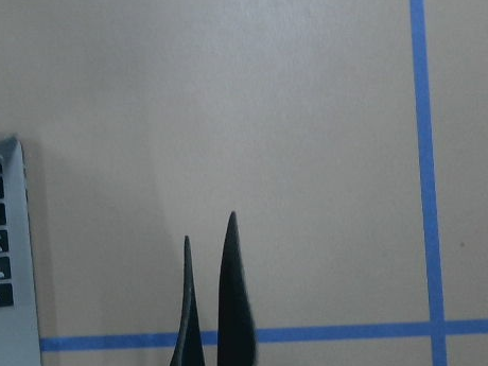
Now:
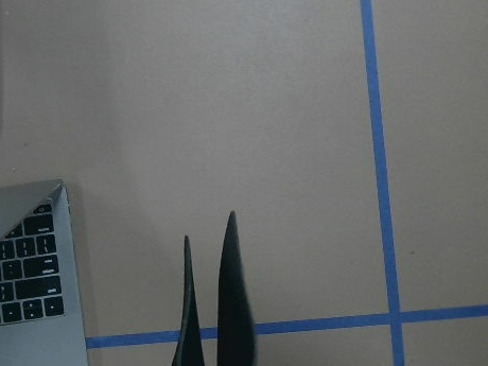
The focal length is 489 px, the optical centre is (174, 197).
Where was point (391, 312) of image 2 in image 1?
[433, 321]
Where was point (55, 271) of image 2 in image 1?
[4, 250]
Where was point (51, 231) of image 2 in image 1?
[0, 199]
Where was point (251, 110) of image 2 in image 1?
[265, 56]
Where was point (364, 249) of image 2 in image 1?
[402, 239]
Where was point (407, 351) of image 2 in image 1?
out of view
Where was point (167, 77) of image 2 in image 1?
[158, 10]
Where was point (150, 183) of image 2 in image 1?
[131, 143]
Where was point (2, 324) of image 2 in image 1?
out of view
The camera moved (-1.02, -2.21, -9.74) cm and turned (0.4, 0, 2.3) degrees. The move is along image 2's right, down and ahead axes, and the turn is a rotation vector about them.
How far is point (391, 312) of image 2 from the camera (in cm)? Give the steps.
In image 1: (433, 321)
Lens distortion: small
Without the rotation = (433, 321) rotated by (-0.4, 0, -2.3) degrees = (438, 314)
Disparity in x = 438 - 391 = 47 px
Pixels from centre = 438 - 174 = 264 px
Depth = (focal length * move right - pixels from centre * move ahead) / disparity = (489 * (-1.02) - 264 * (-9.74)) / 47 = (-498.78 - (-2571.36)) / 47 = 2072.58 / 47 = 44.1 cm
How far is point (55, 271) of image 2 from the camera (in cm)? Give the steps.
In image 1: (4, 250)
Lens distortion: small
Without the rotation = (4, 250) rotated by (-0.4, 0, -2.3) degrees = (6, 260)
Disparity in x = 6 - 55 = -49 px
Pixels from centre = 6 - 174 = -168 px
Depth = (focal length * move right - pixels from centre * move ahead) / disparity = (489 * (-1.02) - (-168) * (-9.74)) / (-49) = (-498.78 - 1636.32) / (-49) = -2135.1 / (-49) = 43.6 cm
